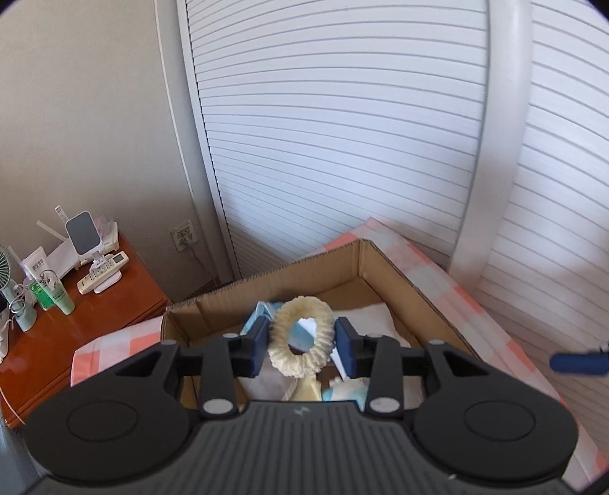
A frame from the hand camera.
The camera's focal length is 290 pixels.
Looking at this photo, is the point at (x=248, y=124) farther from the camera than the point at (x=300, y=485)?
yes

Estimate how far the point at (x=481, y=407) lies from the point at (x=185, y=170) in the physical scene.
91.1 centimeters

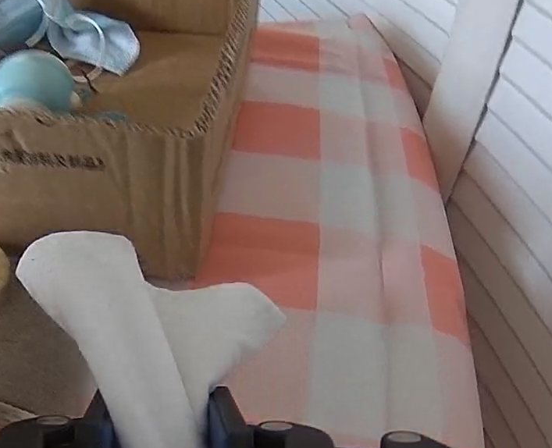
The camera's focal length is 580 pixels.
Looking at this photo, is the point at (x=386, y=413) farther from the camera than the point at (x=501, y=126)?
no

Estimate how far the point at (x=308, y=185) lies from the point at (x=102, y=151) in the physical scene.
13.8 centimeters

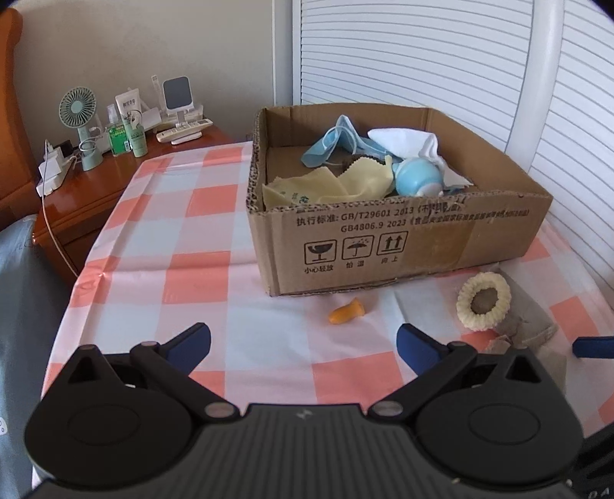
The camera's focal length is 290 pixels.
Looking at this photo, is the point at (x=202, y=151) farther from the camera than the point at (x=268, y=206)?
yes

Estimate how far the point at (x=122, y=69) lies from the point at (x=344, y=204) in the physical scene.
84.2 centimeters

